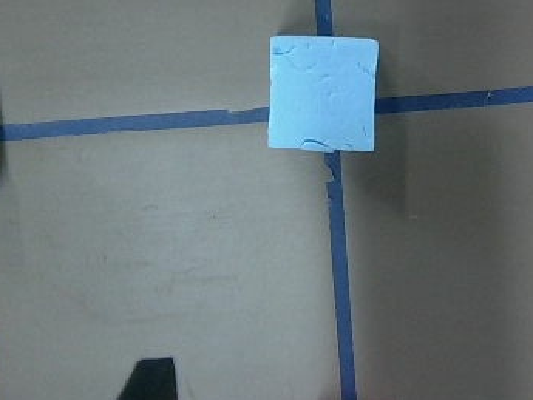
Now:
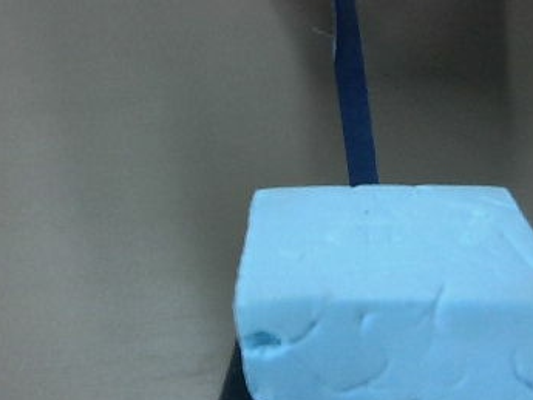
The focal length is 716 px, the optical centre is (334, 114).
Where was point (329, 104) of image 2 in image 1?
out of view
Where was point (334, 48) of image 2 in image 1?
out of view
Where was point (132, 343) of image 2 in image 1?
out of view
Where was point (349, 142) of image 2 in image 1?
out of view
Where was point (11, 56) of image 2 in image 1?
out of view
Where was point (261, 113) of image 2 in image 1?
out of view
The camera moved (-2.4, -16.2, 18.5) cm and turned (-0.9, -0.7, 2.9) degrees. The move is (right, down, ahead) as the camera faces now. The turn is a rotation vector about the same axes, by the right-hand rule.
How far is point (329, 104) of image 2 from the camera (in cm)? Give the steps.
Same point in image 1: out of view, so can't triangulate
Depth by eye ≈ 24.2 cm
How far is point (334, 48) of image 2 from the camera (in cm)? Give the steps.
Same point in image 1: out of view, so can't triangulate
Depth by eye ≈ 23.9 cm
